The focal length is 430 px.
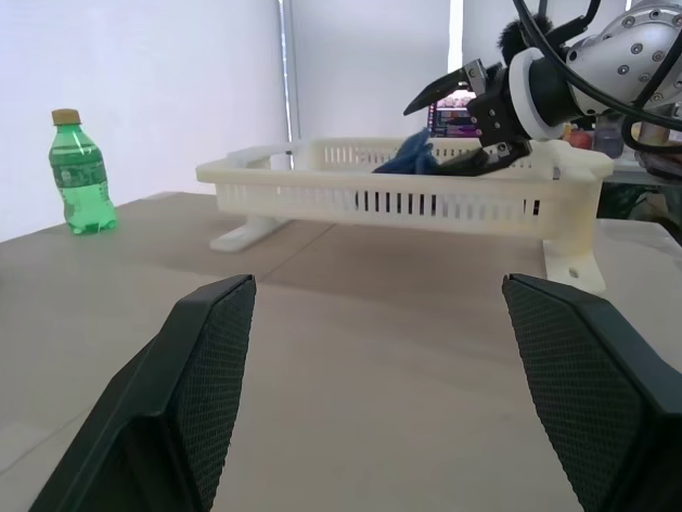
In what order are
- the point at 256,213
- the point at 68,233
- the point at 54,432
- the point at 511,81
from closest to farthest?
the point at 54,432 → the point at 511,81 → the point at 256,213 → the point at 68,233

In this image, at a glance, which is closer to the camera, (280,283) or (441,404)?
(441,404)

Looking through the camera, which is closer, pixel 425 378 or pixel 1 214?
pixel 425 378

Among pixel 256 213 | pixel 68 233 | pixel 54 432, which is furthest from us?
pixel 68 233

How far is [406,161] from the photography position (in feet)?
1.314

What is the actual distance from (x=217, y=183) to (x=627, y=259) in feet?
1.283

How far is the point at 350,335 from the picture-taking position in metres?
0.297

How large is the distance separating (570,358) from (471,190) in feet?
0.838

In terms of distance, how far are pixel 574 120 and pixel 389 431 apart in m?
0.271

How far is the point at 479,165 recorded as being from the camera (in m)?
0.351

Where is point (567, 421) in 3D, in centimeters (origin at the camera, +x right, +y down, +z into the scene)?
(4.1, 3.0, 7.6)

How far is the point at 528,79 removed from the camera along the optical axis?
0.966 ft

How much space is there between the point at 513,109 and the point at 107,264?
427 millimetres

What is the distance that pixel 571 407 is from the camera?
0.074 m

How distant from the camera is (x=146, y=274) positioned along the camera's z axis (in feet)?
1.403

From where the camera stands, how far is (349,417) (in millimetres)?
220

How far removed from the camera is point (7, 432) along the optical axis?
0.742ft

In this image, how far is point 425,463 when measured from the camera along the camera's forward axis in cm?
18.9

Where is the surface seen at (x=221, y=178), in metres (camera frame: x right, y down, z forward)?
(-0.111, -0.073, 0.399)

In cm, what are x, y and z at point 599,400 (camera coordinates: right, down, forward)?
(4.1, 2.3, 6.6)

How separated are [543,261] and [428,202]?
14.4cm

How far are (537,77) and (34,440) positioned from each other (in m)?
0.376
